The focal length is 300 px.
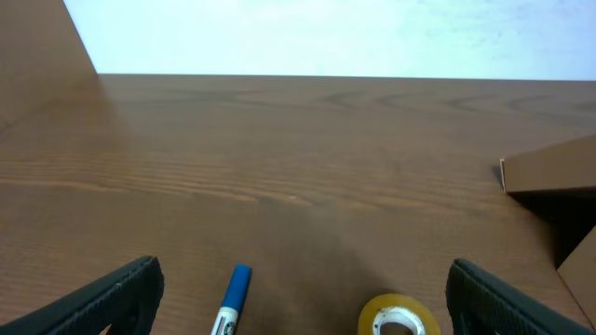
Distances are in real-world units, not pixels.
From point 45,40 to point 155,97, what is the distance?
8.74 inches

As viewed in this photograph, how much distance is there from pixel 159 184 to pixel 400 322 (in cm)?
29.7

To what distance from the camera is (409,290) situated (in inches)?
9.71

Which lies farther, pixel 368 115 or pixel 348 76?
pixel 348 76

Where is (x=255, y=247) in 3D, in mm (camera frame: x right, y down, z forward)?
(-42, 76, 286)

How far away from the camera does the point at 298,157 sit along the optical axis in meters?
0.392

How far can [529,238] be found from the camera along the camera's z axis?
0.280 meters

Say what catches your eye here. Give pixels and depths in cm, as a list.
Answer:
- yellow tape roll (399, 315): 21.7 cm
- blue marker (231, 300): 23.4 cm
- container (549, 172): 26.3 cm

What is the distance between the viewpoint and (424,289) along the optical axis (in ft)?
0.810

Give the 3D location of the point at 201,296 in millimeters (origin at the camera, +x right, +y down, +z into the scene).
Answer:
(-82, 107, 250)

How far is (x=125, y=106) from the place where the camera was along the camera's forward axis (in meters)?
0.530

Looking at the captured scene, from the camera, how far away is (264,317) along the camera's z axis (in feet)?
0.769

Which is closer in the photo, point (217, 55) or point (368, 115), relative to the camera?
point (368, 115)

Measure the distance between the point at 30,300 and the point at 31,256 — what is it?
0.054 meters

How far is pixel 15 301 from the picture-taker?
0.253 meters

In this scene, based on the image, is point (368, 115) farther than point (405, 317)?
Yes

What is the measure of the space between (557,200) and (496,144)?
0.337ft

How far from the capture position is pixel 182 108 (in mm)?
513
